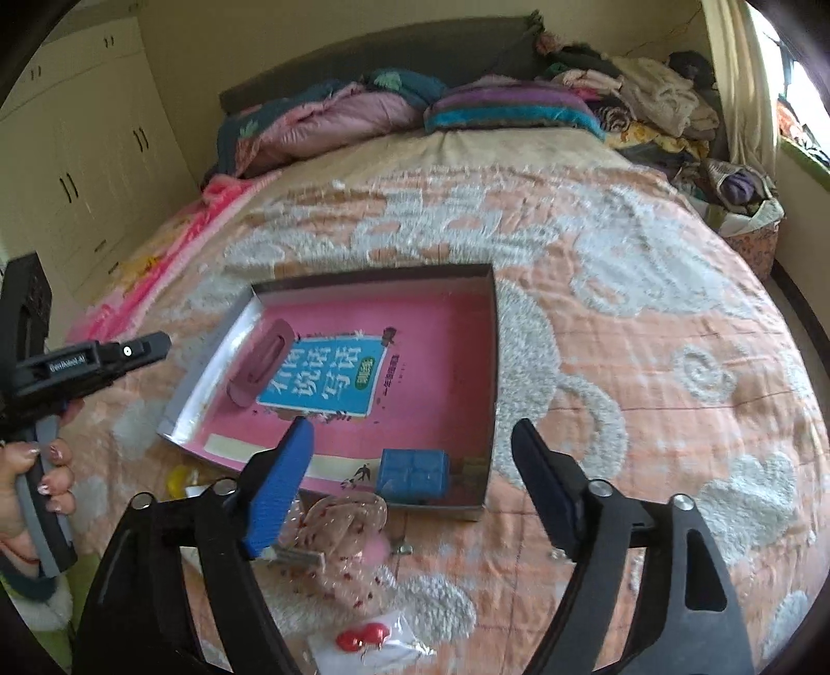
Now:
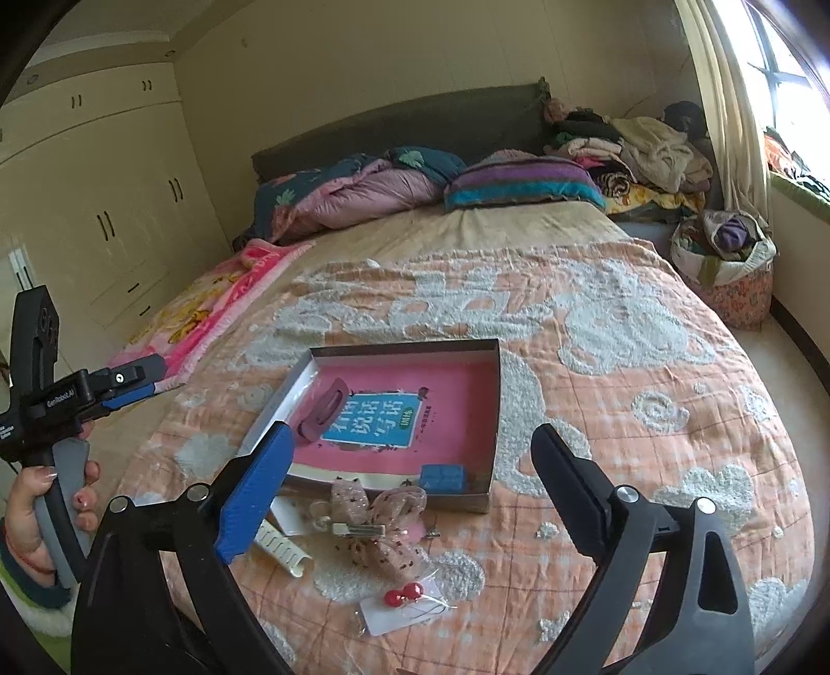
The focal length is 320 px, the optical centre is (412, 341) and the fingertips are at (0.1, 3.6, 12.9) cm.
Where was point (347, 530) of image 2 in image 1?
[274, 555]
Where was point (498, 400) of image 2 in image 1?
[493, 347]
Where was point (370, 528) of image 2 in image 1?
[303, 555]
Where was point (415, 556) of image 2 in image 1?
[374, 588]
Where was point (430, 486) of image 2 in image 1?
[394, 487]
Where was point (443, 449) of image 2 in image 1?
[416, 419]
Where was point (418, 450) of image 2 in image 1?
[380, 420]
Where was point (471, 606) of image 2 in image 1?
[457, 652]
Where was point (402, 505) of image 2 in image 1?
[348, 524]
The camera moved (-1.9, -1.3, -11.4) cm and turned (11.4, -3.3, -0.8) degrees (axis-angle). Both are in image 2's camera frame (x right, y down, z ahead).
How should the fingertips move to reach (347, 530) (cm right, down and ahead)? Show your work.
Same point in image 1: (274, 555)
Lens distortion: too large to triangulate
Depth by eye: about 23.2 cm
Right of the camera: about -5.5 cm
Down from the camera: about 16.0 cm
Offset = (right, down, depth) - fingertips = (-5.5, 16.0, 23.2) - (0.1, 3.6, 12.9) = (-5.6, 12.4, 10.3) cm
Between the fingers? no
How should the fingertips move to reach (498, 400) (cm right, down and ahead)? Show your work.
Same point in image 1: (493, 347)
Lens distortion: too large to triangulate
Depth by eye: about 33.2 cm
Right of the camera: about 9.3 cm
Down from the camera: about 6.4 cm
Offset = (right, down, depth) - fingertips = (9.3, 6.4, 33.2) - (0.1, 3.6, 12.9) = (9.2, 2.8, 20.3) cm
Between the fingers? no
